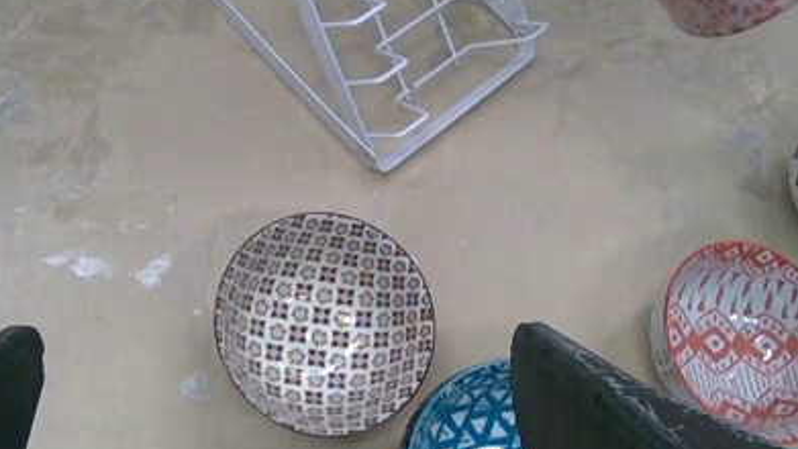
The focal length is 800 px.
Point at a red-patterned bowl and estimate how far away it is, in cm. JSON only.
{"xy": [745, 335], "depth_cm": 50.3}
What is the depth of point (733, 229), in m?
0.55
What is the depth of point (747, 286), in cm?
49.6
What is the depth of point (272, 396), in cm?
41.9
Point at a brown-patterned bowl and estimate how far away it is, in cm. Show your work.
Position in the image: (323, 315)
Edge pixels: (324, 213), (324, 435)
Size in the image = 435 - 213 = 222 px
Actual size ≈ 11.5 cm
Depth = focal length × actual size / size in the image = 800 × 11.5 / 222 = 41.4 cm
